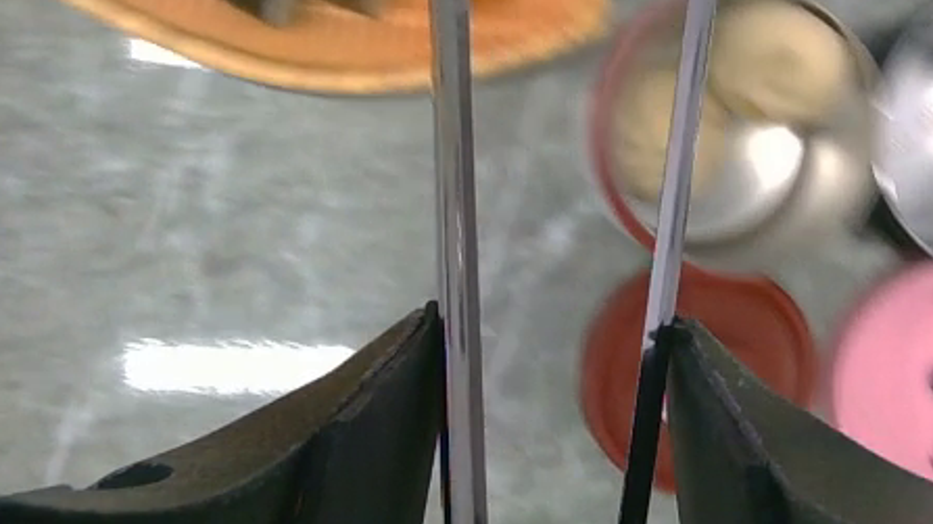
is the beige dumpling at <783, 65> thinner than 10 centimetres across yes
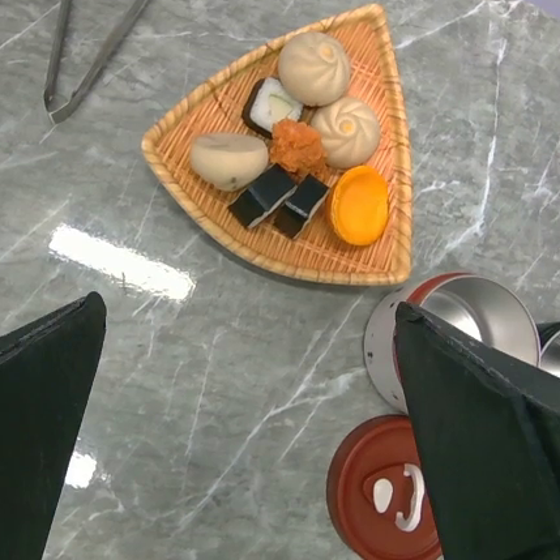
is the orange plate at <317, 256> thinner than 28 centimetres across yes
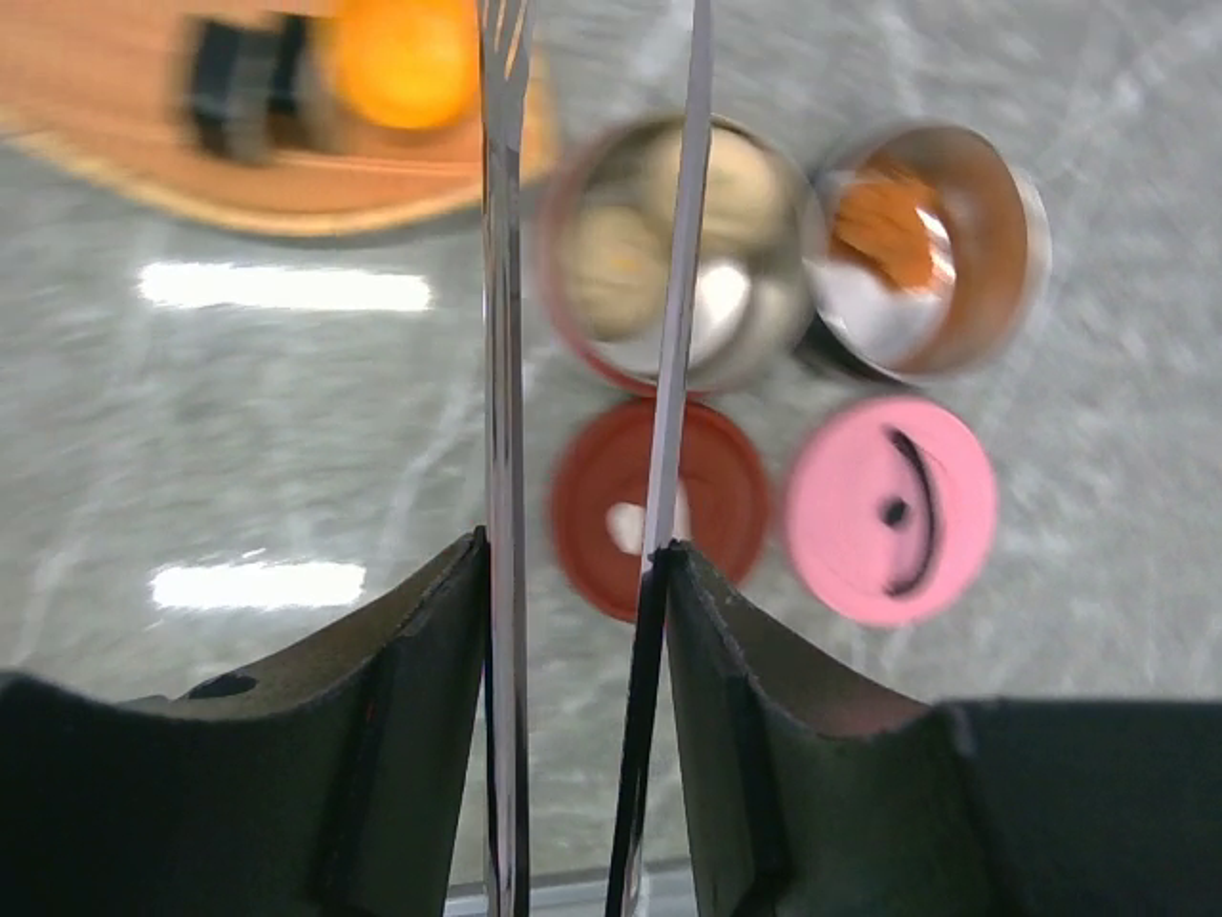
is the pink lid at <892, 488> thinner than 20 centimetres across yes
